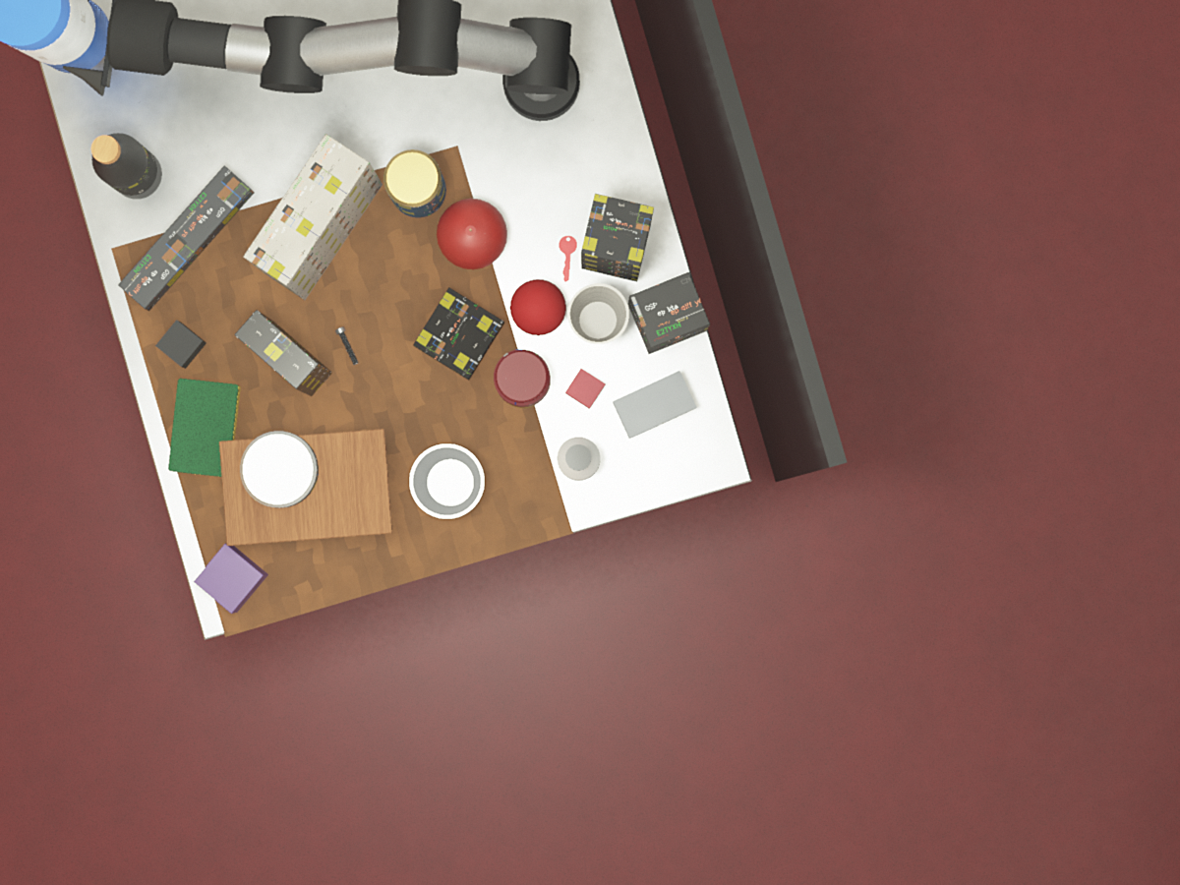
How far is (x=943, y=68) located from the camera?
420.2cm

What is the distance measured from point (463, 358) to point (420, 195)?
0.21 meters

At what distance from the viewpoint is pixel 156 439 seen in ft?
11.46

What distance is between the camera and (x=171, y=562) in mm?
4181

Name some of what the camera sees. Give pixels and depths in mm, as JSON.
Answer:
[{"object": "can", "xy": [415, 183], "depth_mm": 3378}]

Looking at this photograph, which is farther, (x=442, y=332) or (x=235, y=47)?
(x=442, y=332)

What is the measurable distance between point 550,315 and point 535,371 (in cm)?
7.7

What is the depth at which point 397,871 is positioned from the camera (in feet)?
13.67

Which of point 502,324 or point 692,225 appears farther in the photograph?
point 692,225

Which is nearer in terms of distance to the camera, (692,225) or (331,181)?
(331,181)

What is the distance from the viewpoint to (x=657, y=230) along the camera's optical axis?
3.50 meters

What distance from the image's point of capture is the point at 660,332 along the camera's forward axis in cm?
336.6

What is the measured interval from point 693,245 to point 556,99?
0.76 metres

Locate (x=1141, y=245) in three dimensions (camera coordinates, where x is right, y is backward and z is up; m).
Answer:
(0.779, -4.194, 0.279)

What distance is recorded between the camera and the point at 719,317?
419.1 centimetres

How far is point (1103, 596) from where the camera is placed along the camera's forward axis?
4.18 m

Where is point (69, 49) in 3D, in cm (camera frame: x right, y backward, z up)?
(-56.9, -324.1, 42.9)

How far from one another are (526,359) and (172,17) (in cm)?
55.3
